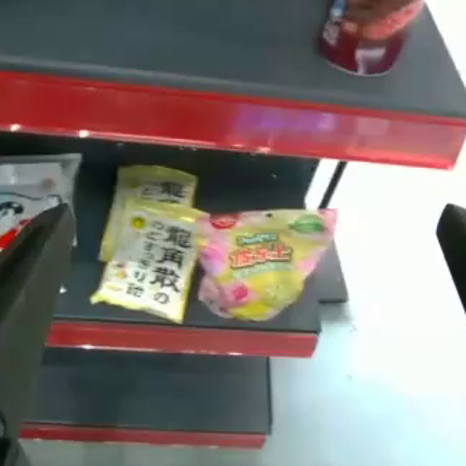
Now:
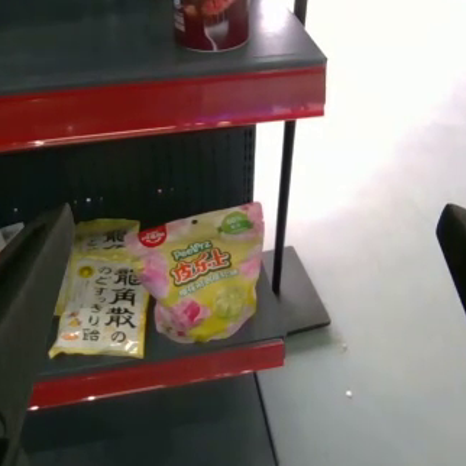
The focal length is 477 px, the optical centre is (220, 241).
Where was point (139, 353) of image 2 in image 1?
[178, 319]
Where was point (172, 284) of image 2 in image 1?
[229, 266]
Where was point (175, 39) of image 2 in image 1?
[317, 47]
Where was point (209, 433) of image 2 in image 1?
[213, 384]
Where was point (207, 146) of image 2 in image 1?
hidden
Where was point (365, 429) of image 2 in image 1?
[358, 409]
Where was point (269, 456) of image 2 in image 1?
[265, 418]
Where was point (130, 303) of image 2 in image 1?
[178, 265]
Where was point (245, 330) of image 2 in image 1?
[283, 317]
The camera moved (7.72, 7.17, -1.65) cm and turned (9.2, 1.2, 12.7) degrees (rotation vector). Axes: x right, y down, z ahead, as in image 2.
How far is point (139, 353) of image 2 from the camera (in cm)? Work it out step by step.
In image 1: (178, 319)
Lens distortion: small
Corrected for the turn = (178, 319) rotated by (-9.2, -1.2, -12.7) degrees = (194, 409)
Parallax in y = 409 - 353 = 56 px
Pixels from centre = 409 - 241 = 168 px
Depth = (focal length * move down - pixels from centre * move ahead) / parallax = (477 * 7.17 - 168 * (-1.65)) / 56 = (3420.09 - (-277.2)) / 56 = 3697.29 / 56 = 66.0 cm
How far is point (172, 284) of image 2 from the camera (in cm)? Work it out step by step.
In image 1: (229, 266)
Lens distortion: small
Corrected for the turn = (229, 266) rotated by (-9.2, -1.2, -12.7) degrees = (233, 342)
Parallax in x = 233 - 172 = 61 px
Pixels from centre = 233 - 220 = 13 px
Depth = (focal length * move right - pixels from centre * move ahead) / parallax = (477 * 7.72 - 13 * (-1.65)) / 61 = (3682.44 - (-21.45)) / 61 = 3703.89 / 61 = 60.7 cm
